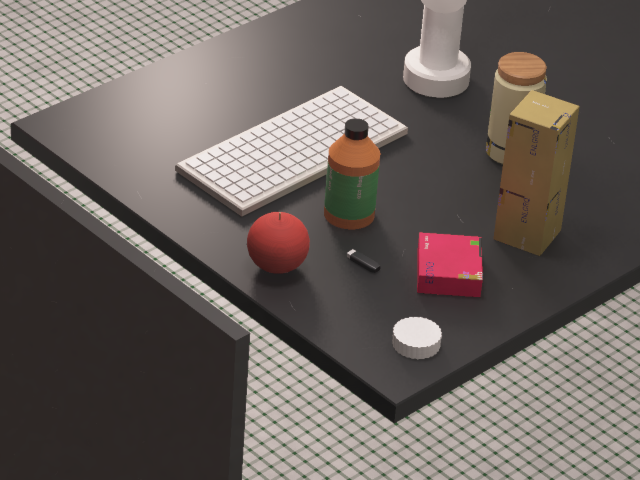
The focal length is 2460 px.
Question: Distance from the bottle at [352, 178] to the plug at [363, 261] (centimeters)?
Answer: 11

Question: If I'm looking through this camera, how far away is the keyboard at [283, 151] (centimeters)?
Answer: 323

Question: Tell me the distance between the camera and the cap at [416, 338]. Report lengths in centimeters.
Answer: 293

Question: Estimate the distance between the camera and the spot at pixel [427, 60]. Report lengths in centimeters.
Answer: 338

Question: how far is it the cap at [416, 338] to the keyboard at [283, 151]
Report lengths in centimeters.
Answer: 41

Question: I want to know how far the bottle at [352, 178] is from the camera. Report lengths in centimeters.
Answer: 308

